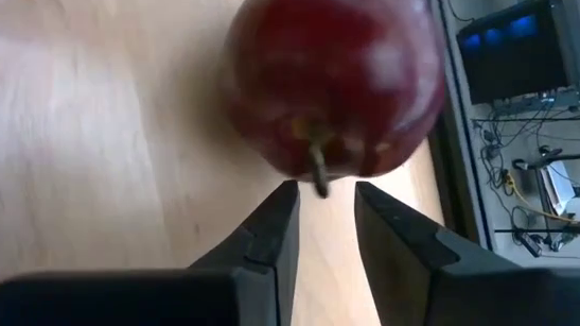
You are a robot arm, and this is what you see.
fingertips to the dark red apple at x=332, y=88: 3.6cm
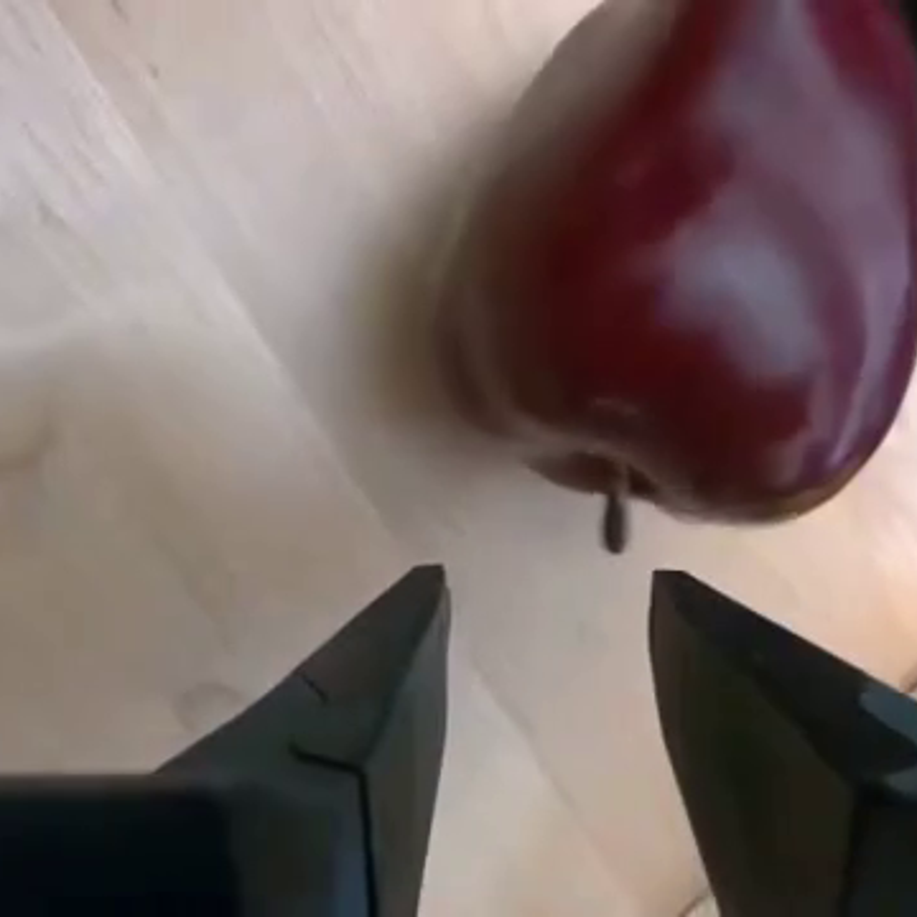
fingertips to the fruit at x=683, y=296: 4.2cm
